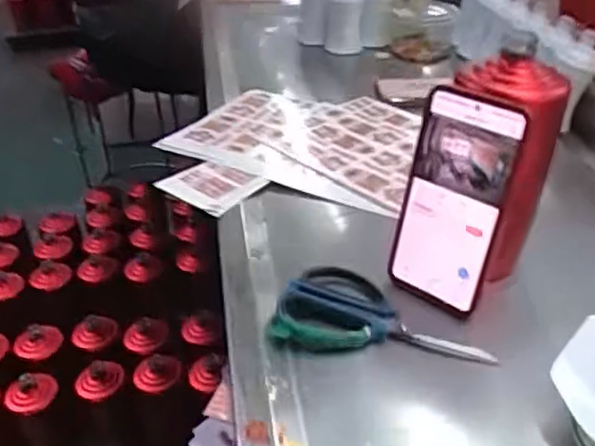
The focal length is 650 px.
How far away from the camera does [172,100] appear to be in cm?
174.2

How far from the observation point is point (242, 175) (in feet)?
2.286

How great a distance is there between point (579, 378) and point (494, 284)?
0.139 metres

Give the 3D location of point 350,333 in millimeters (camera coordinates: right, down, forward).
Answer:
(40, 83, 488)

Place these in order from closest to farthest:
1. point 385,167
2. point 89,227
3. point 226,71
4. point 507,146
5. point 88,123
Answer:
point 507,146
point 385,167
point 226,71
point 89,227
point 88,123

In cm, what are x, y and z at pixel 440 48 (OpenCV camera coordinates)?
(24.2, -29.5, 110.0)

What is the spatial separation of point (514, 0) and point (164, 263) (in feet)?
2.596

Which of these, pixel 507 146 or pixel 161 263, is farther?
pixel 161 263

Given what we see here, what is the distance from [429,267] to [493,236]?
2.33 inches

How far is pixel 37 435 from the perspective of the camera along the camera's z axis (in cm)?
105.0

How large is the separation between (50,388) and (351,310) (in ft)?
2.336

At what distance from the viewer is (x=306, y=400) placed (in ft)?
1.460

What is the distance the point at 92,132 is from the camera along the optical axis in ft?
6.666

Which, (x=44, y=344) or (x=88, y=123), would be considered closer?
(x=44, y=344)

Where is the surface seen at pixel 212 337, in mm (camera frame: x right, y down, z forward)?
(-147, 198, 1114)

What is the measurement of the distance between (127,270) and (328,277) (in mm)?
803

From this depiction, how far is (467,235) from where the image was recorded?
494mm

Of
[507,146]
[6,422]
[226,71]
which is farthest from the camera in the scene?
[226,71]

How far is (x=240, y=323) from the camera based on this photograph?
1.606 feet

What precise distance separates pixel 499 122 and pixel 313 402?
0.779 ft

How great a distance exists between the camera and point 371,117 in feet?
2.799

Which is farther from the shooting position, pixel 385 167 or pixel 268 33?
pixel 268 33

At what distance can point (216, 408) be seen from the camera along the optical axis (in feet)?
2.485
